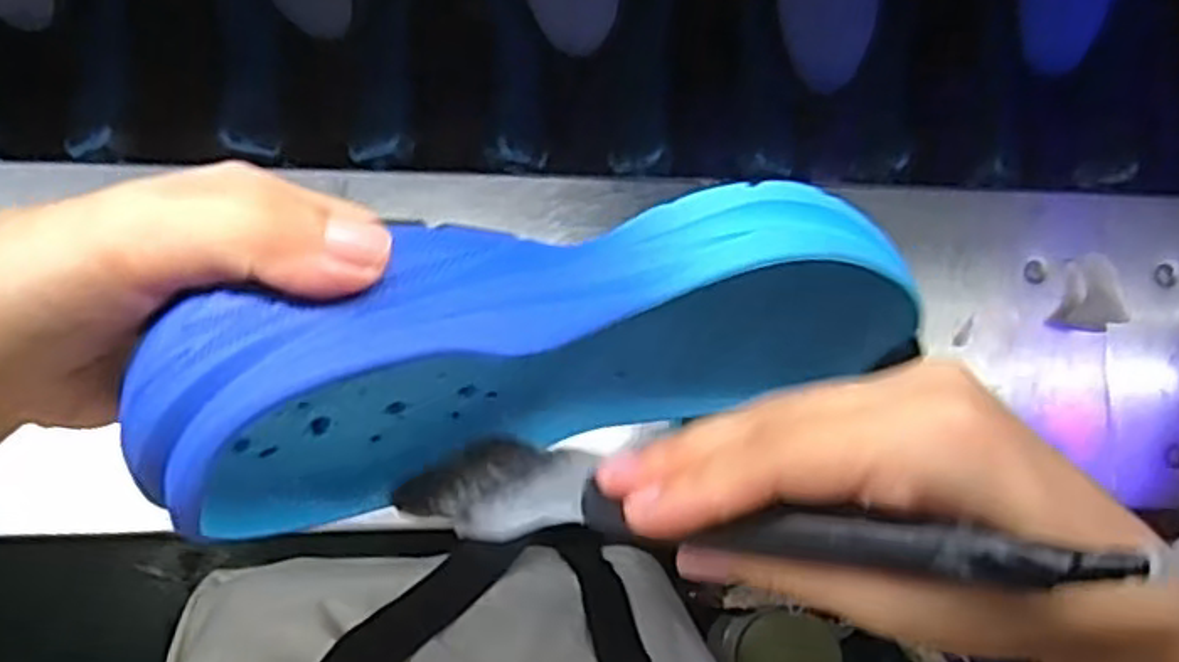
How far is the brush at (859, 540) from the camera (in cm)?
23.3
